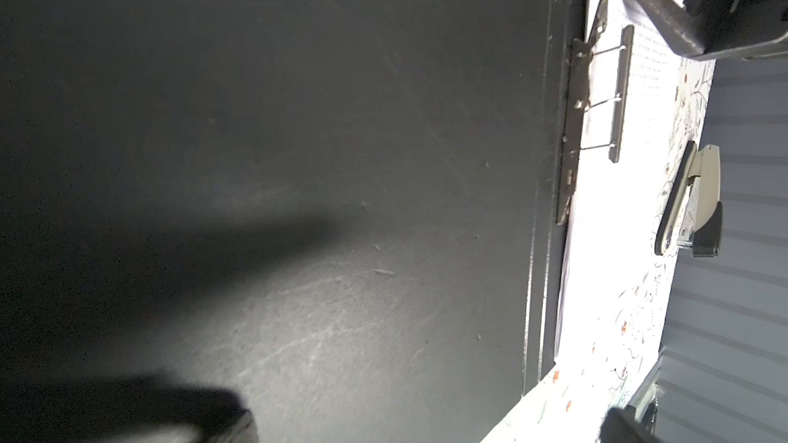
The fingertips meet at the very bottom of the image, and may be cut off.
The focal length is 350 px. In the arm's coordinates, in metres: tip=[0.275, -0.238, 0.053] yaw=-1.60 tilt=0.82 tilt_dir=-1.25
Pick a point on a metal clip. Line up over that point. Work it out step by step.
Metal clip: pixel (575, 116)
Going straight down, the gripper lands at: (348, 372)
Error right in the image ≈ 0.161 m
Error up in the image ≈ 0.088 m
Image right, in the arm's axes = (cos(yaw), sin(yaw)) = (cos(-1.60), sin(-1.60)) = (-0.029, -1.000)
Image up, in the arm's axes = (-sin(yaw), cos(yaw)) = (1.000, -0.029)
Move = error right · image right + error up · image up = 0.161 · (-0.029, -1.000) + 0.088 · (1.000, -0.029) = (0.083, -0.164) m
New position = tip + move = (0.275, -0.238) + (0.083, -0.164) = (0.358, -0.402) m
Length of the move = √(0.083² + (-0.164)²) = 0.184 m
Lined up to begin with (within 0.02 m)? 0.184 ≥ 0.02, so no
